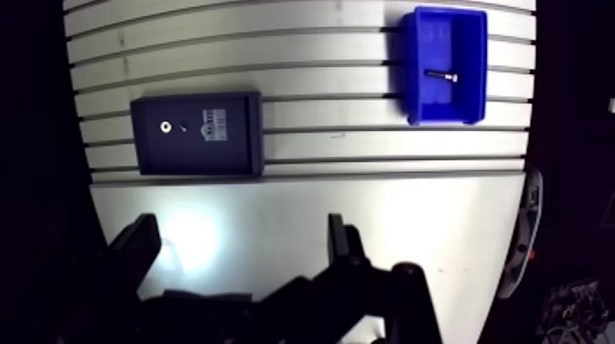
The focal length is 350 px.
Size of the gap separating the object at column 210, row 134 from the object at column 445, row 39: 208 mm
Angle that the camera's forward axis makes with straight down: 20°
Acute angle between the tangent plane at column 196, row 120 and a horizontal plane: 1°
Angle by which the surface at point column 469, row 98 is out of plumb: 6°
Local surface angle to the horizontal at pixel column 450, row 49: 5°
